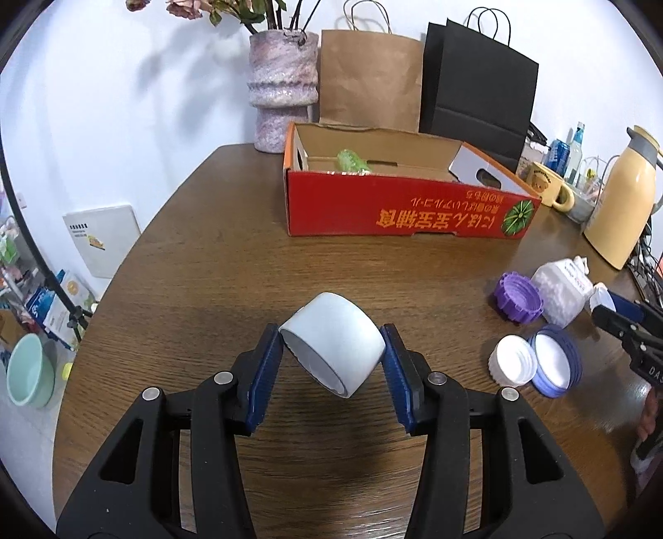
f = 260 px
Between pixel (281, 461) and pixel (432, 194), the object deeper in the scene is pixel (432, 194).
As far as I can tell, pixel (370, 291) is 20.1 cm from the camera.
The camera is separated from pixel (297, 109) by 38.9 cm.
The image puts pixel (129, 135) at a depth of 43.5 cm.
Pixel (509, 88) is at a depth of 32.9 cm.
